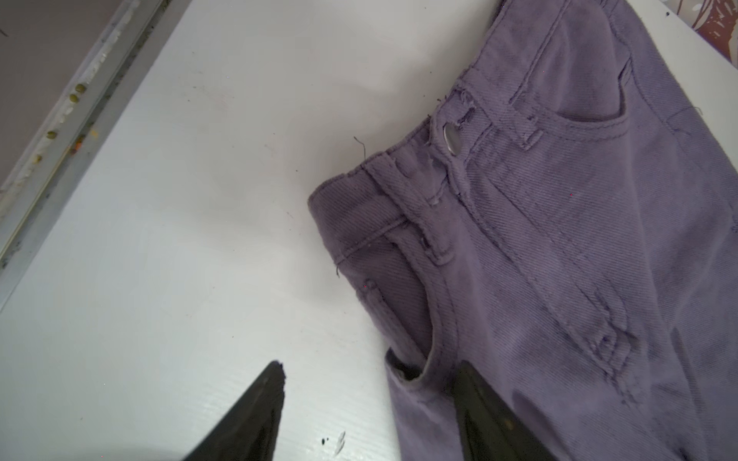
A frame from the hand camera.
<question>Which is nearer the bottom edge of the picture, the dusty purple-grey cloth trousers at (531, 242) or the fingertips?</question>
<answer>The fingertips are nearer the bottom of the picture than the dusty purple-grey cloth trousers at (531, 242).</answer>
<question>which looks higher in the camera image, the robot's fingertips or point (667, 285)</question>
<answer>In the camera image, point (667, 285) appears higher than the robot's fingertips.</answer>
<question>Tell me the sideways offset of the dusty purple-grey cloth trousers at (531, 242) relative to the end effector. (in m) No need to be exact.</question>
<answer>Roughly 0.09 m right for the dusty purple-grey cloth trousers at (531, 242).</answer>
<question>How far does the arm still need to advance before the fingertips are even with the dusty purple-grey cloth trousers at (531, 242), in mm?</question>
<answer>61 mm along the approach axis.</answer>
